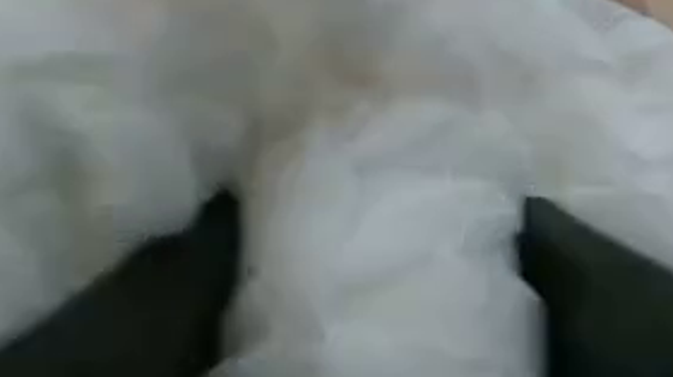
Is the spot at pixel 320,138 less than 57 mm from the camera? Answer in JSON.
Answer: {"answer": false}
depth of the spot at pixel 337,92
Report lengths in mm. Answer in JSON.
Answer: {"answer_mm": 100}
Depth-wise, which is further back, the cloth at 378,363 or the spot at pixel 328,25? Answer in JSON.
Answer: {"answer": "spot at pixel 328,25"}
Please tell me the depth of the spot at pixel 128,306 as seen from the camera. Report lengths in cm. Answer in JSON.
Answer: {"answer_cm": 7.3}
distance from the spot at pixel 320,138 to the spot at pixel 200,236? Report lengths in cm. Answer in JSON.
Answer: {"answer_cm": 1.9}
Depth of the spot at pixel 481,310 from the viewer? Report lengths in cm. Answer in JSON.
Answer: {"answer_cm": 8.3}
